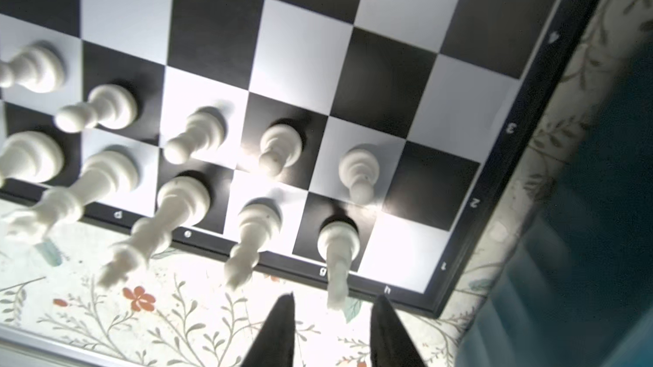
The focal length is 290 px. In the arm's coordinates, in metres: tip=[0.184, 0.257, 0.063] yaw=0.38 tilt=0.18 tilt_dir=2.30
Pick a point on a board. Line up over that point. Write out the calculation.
Board: pixel (364, 18)
Spot straight below the gripper: (333, 288)
Gap right in the image ≈ 0.010 m
Gap up in the image ≈ 0.087 m
Image right, in the arm's axes = (cos(yaw), sin(yaw)) = (cos(0.38), sin(0.38)) = (0.929, 0.371)
Image up, in the arm's axes = (-sin(yaw), cos(yaw)) = (-0.371, 0.929)
Move = gap right * image right + gap up * image up = 0.010 * (0.929, 0.371) + 0.087 * (-0.371, 0.929) = (-0.023, 0.085) m
Target = tip + move = (0.184, 0.257) + (-0.023, 0.085) = (0.161, 0.342) m
Length of the move = sqrt((-0.023)^2 + 0.085^2) = 0.088 m
Already lined up (within 0.02 m)? 0.088 >= 0.02, so no
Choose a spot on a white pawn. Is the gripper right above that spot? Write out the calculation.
White pawn: pixel (109, 109)
Spot straight below the gripper: (333, 288)
Gap right in the image ≈ -0.082 m
Gap up in the image ≈ 0.056 m
Image right, in the arm's axes = (cos(yaw), sin(yaw)) = (cos(0.38), sin(0.38)) = (0.929, 0.371)
Image up, in the arm's axes = (-sin(yaw), cos(yaw)) = (-0.371, 0.929)
Move = gap right * image right + gap up * image up = -0.082 * (0.929, 0.371) + 0.056 * (-0.371, 0.929) = (-0.097, 0.022) m
Target = tip + move = (0.184, 0.257) + (-0.097, 0.022) = (0.087, 0.279) m
Length of the move = sqrt((-0.097)^2 + 0.022^2) = 0.099 m
Lined up (within 0.02 m)? 0.099 >= 0.02, so no
